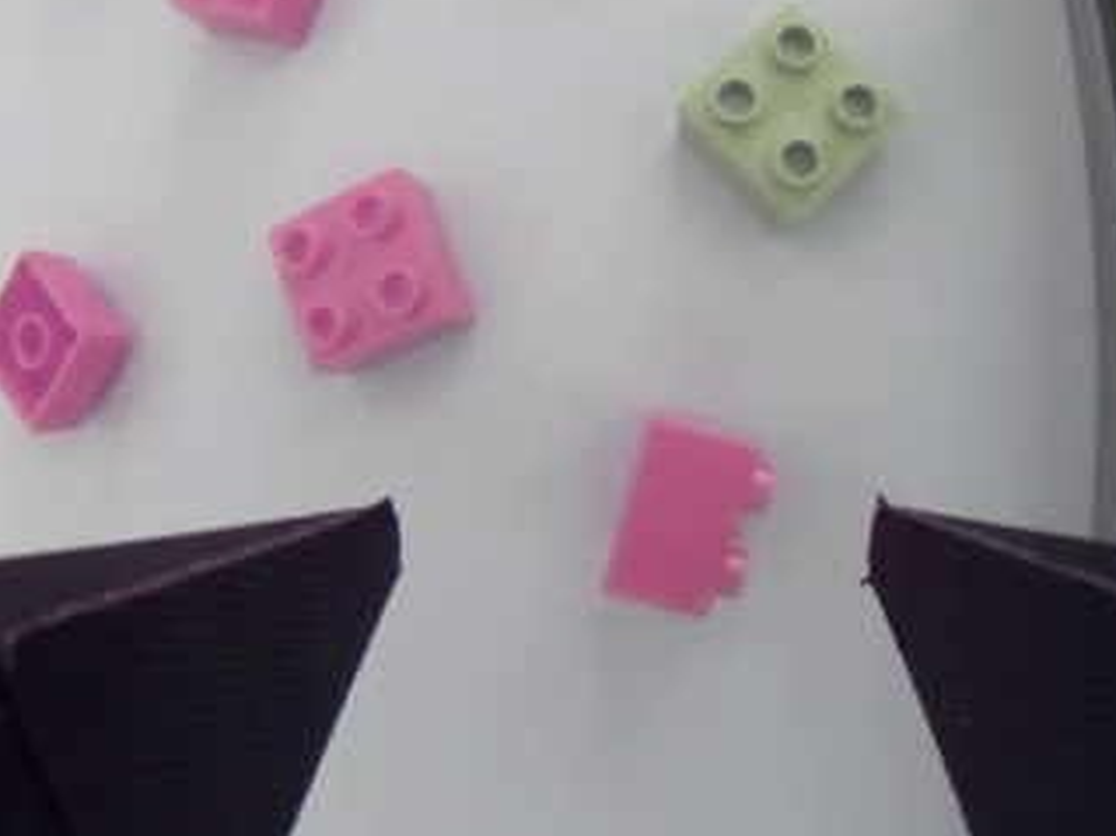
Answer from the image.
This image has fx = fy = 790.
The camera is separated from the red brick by 129 mm.
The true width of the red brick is 21 mm.
